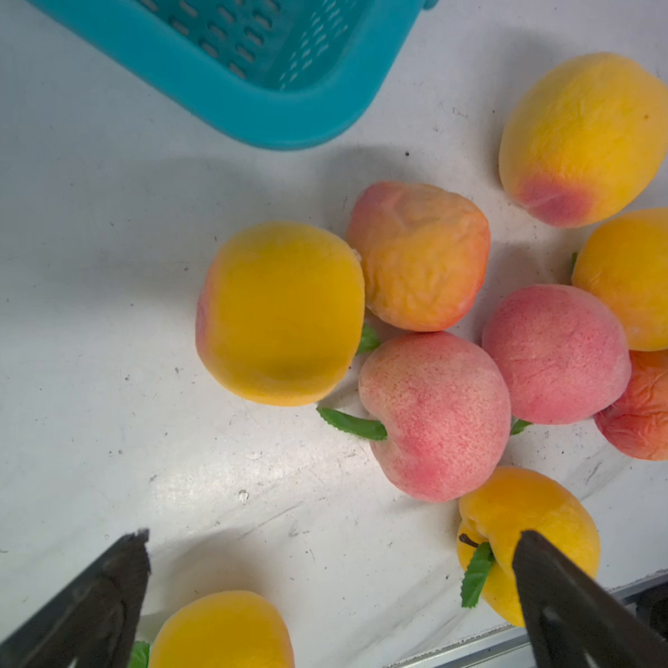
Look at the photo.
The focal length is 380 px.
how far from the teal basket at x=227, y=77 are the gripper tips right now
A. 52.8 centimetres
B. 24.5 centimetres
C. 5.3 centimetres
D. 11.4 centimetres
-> D
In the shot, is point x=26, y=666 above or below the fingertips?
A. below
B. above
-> A
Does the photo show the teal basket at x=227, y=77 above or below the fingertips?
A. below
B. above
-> B
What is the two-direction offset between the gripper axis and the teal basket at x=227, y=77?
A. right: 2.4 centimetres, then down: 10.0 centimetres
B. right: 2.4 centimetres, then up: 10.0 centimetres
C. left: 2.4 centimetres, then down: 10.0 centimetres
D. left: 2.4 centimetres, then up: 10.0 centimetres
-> D
